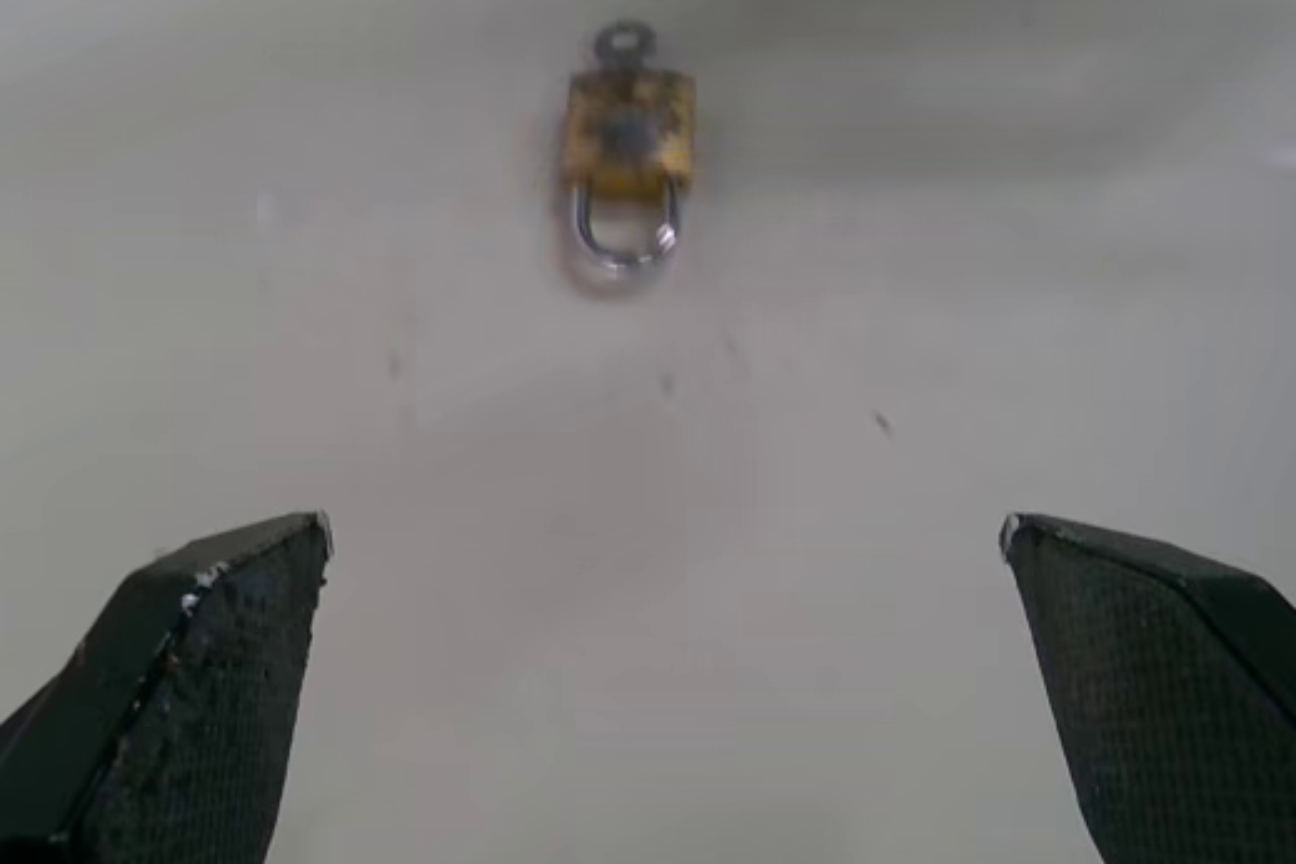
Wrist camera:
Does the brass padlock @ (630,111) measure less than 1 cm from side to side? no
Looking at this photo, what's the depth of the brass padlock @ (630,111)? I'd estimate 16.9 cm.
